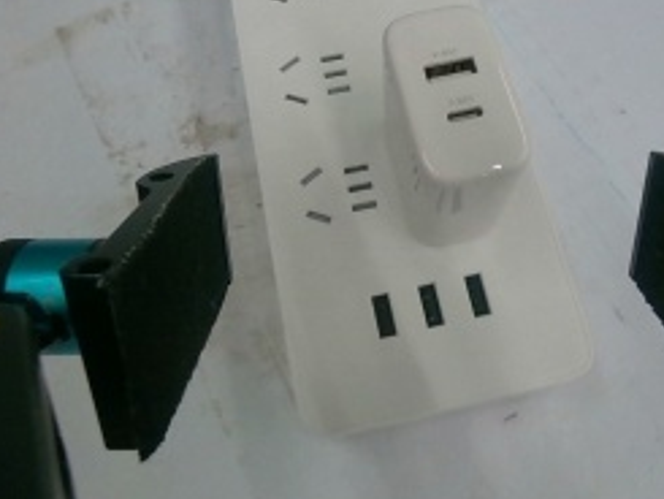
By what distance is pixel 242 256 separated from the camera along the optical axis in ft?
0.688

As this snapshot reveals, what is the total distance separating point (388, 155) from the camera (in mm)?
184

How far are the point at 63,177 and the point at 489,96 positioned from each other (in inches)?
6.39

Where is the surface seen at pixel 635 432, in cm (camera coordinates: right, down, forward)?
(9.7, 5.9, 18.2)

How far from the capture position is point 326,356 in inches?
6.61

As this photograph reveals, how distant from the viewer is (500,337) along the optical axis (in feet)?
0.542

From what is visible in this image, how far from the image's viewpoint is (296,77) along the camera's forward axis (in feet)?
0.644

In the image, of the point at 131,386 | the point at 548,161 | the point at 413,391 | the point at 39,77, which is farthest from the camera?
the point at 39,77

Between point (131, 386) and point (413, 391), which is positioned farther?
point (413, 391)

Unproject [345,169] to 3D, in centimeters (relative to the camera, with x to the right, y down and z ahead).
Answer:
(0.5, -2.5, 18.5)

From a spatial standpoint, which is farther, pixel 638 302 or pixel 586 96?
pixel 586 96

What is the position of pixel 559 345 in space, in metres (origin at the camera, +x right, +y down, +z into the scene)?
(0.065, 0.027, 0.163)

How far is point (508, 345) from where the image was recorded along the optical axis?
164mm

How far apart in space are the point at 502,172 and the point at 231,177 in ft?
0.382

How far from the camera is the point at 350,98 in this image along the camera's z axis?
0.192 meters

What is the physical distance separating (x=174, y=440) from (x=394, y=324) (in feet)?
0.267

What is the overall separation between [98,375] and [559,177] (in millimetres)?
178

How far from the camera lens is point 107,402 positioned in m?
0.081

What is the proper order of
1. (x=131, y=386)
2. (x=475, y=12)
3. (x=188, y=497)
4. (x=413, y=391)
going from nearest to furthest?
(x=131, y=386) → (x=475, y=12) → (x=413, y=391) → (x=188, y=497)

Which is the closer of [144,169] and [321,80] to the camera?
[321,80]

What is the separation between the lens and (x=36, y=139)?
230 mm

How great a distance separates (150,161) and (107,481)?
109 mm
